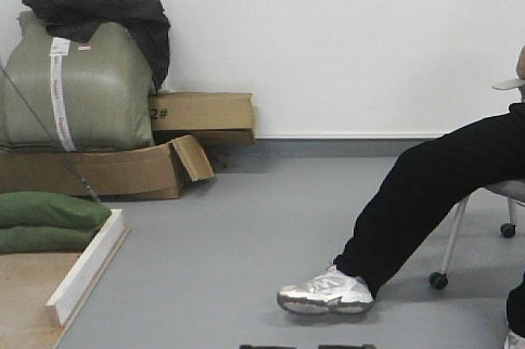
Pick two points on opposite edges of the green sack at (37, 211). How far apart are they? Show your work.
Actual span ≈ 12.0 cm
Edge pixels: (37, 191), (37, 224)
Span in pixels = 224 - 191 = 33 px
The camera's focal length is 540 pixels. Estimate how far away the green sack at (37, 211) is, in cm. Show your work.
Depth = focal length × actual span / span in pixels = 540 × 12.0 / 33 = 196.4 cm
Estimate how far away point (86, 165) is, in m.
2.294
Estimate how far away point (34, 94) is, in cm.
219.0
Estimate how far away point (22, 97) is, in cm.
211.4
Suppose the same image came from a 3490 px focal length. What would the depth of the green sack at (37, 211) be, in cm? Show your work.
Depth = focal length × actual span / span in pixels = 3490 × 12.0 / 33 = 1269.1 cm
